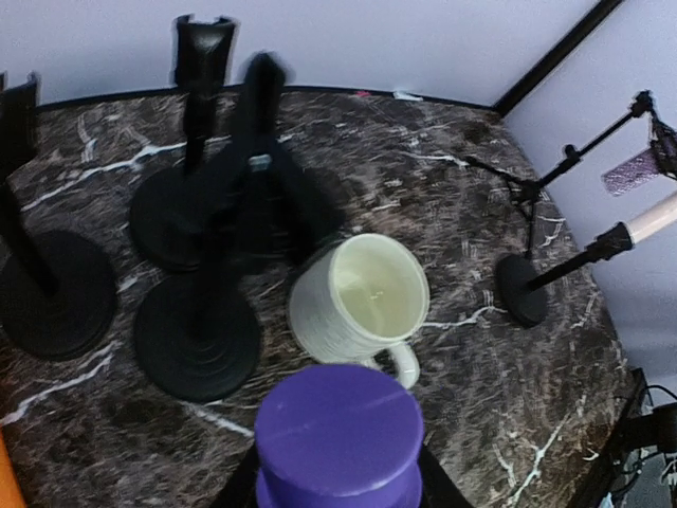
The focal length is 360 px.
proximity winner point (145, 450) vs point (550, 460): Point (145, 450).
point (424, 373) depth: 14 in.
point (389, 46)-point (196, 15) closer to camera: Point (196, 15).
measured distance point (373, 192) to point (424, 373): 9 in.
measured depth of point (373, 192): 17 in.
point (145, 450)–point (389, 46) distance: 23 in.
